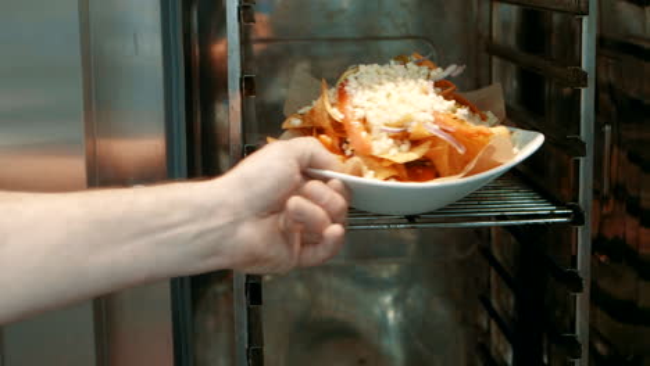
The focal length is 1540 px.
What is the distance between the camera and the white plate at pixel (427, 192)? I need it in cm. 163.1 cm
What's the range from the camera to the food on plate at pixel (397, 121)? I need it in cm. 167.5 cm
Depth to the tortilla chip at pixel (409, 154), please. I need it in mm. 1655 mm
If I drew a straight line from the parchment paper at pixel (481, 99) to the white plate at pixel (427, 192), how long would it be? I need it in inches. 9.7 in
